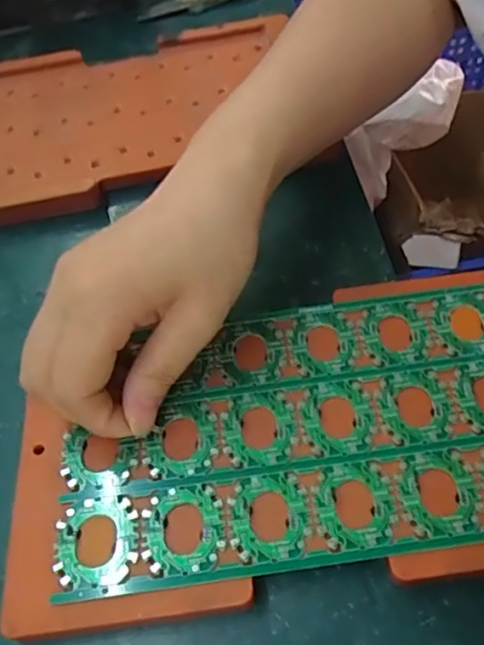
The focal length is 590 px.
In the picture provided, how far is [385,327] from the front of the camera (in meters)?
0.278

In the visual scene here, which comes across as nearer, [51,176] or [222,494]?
[222,494]

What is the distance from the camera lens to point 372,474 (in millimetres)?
236

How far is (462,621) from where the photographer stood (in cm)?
21.3

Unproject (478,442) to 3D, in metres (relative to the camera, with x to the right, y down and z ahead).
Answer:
(0.100, 0.051, 0.238)

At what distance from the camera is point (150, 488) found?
0.244 metres

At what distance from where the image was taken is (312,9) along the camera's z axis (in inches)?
11.89

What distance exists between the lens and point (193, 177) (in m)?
0.255

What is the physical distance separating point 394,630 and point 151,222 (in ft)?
0.605

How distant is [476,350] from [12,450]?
0.714 feet

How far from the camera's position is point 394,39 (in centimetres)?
30.2

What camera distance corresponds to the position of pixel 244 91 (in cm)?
28.0

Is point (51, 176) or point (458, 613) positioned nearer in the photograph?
point (458, 613)

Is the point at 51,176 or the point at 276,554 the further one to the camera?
the point at 51,176

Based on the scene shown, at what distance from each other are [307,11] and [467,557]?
26.2cm

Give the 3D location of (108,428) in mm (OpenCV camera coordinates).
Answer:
(-53, 44, 242)

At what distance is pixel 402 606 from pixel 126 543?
0.111 meters

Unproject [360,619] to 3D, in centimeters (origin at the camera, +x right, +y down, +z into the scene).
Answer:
(4.6, 11.5, 21.9)

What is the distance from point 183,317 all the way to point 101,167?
0.170m

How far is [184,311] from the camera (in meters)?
0.240

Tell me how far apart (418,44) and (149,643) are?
0.313 m
